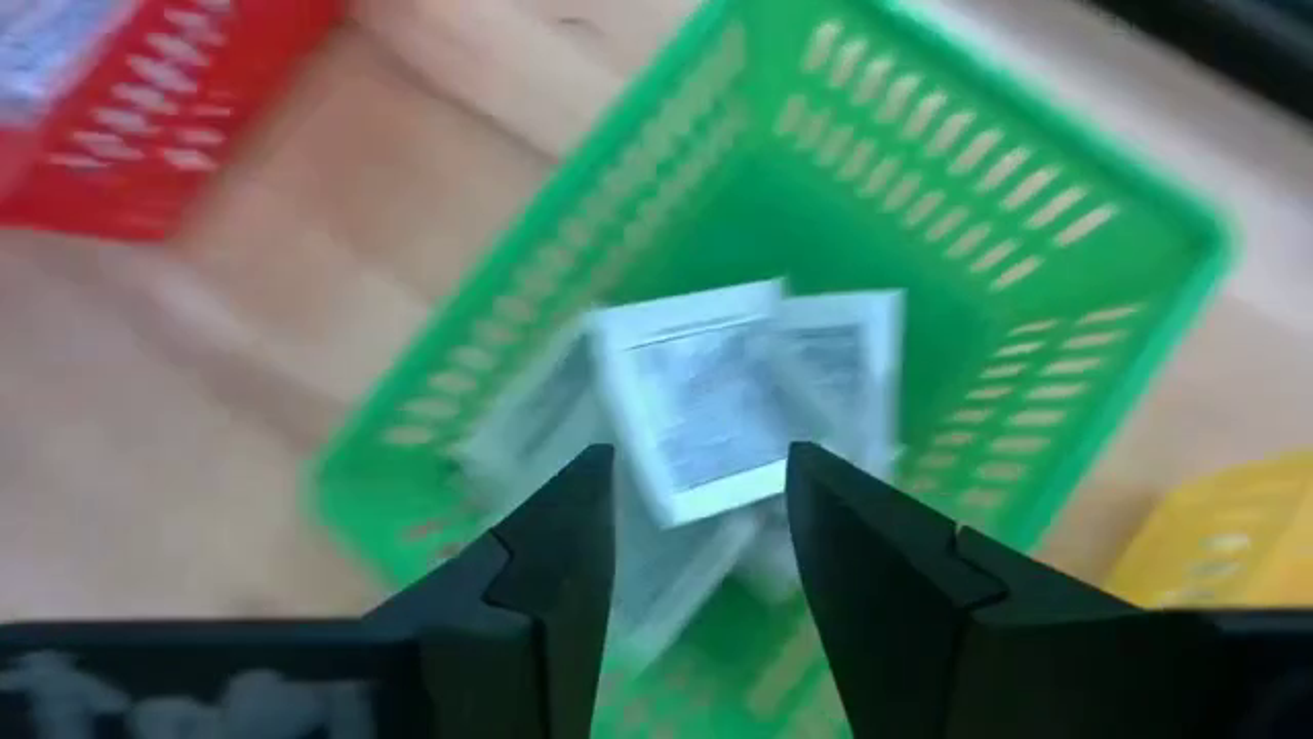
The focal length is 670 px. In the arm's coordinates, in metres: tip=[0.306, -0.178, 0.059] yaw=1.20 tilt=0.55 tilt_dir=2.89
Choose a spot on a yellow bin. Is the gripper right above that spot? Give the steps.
Yellow bin: pixel (1219, 553)
Going straight down, the gripper lands at: (712, 483)
Gap right in the image ≈ 0.103 m
Gap up in the image ≈ -0.014 m
Image right, in the arm's axes = (cos(yaw), sin(yaw)) = (cos(1.20), sin(1.20)) = (0.362, 0.932)
Image up, in the arm's axes = (-sin(yaw), cos(yaw)) = (-0.932, 0.362)
Move = gap right × image right + gap up × image up = 0.103 × (0.362, 0.932) + (-0.014) × (-0.932, 0.362) = (0.050, 0.091) m
Goal = tip + move = (0.306, -0.178) + (0.050, 0.091) = (0.356, -0.087) m
Length of the move = √(0.050² + 0.091²) = 0.104 m
Lined up (within 0.02 m)? 0.104 ≥ 0.02, so no
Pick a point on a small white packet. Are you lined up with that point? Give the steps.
Small white packet: pixel (694, 401)
Going straight down, the gripper lands at: (712, 483)
Gap right in the image ≈ -0.004 m
Gap up in the image ≈ 0.018 m
Image right, in the arm's axes = (cos(yaw), sin(yaw)) = (cos(1.20), sin(1.20)) = (0.362, 0.932)
Image up, in the arm's axes = (-sin(yaw), cos(yaw)) = (-0.932, 0.362)
Move = gap right × image right + gap up × image up = -0.004 × (0.362, 0.932) + 0.018 × (-0.932, 0.362) = (-0.018, 0.003) m
Goal = tip + move = (0.306, -0.178) + (-0.018, 0.003) = (0.288, -0.175) m
Length of the move = √((-0.018)² + 0.003²) = 0.018 m
Lined up (within 0.02 m)? 0.018 < 0.02, so yes
